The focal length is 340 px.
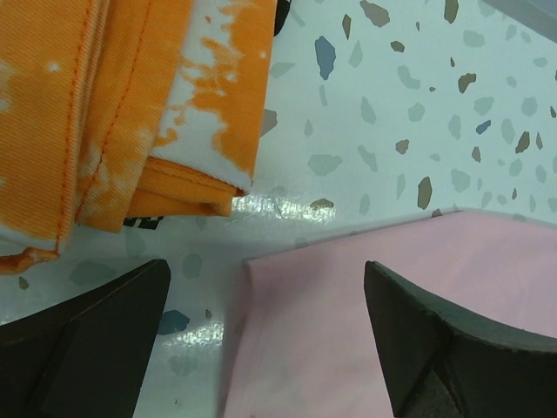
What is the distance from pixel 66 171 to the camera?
0.100 metres

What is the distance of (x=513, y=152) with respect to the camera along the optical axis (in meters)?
0.247

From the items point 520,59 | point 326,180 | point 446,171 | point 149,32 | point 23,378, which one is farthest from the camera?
point 520,59

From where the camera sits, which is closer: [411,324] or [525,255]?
[411,324]

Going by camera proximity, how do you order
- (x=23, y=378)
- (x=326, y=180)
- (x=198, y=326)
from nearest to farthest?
(x=23, y=378) → (x=198, y=326) → (x=326, y=180)

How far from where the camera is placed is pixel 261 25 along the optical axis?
0.135 meters

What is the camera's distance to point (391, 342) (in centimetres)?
11.2

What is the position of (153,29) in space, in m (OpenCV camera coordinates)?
(-0.045, -0.063, 0.116)

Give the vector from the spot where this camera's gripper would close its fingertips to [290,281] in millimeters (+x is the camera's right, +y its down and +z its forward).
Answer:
(11, 12, 31)

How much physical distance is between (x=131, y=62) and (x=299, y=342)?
153 millimetres

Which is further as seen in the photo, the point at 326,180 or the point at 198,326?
the point at 326,180

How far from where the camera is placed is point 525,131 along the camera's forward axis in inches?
9.89

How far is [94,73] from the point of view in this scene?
10.8cm

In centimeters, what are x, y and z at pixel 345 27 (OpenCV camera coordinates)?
(3.3, -10.0, 18.2)

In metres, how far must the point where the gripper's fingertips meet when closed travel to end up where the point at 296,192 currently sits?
0.047

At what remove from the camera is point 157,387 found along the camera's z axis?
0.508 ft

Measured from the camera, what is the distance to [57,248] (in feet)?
0.330

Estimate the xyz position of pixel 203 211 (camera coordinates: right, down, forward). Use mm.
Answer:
(-34, 0, 142)

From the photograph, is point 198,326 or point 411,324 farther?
point 198,326

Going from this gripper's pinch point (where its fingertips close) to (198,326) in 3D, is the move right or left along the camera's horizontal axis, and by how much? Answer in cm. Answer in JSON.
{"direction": "left", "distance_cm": 3.2}

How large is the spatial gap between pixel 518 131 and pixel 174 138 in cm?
24.8

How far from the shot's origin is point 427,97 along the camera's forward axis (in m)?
0.209

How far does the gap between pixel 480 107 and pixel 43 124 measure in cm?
24.8

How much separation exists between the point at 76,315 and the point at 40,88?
6.4 cm

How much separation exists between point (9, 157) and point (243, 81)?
81 mm

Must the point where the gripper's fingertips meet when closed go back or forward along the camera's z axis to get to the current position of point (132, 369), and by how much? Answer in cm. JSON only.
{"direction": "back", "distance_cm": 3.8}

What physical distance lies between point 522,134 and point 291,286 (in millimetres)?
211
